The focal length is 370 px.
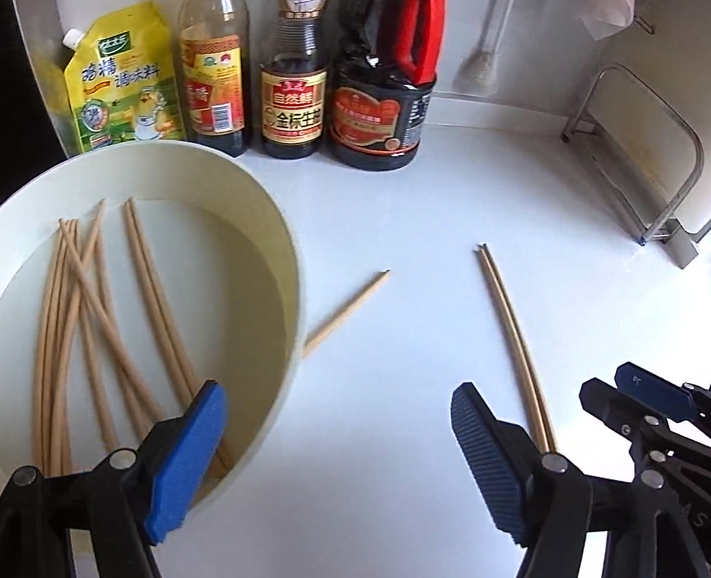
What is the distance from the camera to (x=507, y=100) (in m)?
0.434

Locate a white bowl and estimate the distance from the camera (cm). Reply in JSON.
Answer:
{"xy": [279, 223], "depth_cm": 21.9}

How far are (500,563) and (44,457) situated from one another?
31.0 centimetres

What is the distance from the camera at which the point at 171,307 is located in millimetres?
234

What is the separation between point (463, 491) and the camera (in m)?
0.215

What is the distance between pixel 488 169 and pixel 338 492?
376 mm

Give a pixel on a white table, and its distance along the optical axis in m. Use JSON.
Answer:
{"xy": [400, 308], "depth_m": 0.286}

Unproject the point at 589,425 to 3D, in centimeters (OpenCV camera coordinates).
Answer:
(19.6, 11.2, 24.9)

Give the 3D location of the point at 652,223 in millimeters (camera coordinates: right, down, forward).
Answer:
(387, -84, 361)

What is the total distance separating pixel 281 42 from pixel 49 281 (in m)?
0.281

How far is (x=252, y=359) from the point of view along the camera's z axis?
224mm

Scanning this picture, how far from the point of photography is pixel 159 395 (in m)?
0.200

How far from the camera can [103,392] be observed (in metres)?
0.192

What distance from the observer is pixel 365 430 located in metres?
0.232

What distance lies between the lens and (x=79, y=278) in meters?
0.228

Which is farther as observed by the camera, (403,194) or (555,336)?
(403,194)

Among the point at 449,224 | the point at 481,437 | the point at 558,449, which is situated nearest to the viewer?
the point at 481,437

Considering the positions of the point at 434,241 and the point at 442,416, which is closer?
the point at 442,416

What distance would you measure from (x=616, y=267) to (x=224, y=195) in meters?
0.416
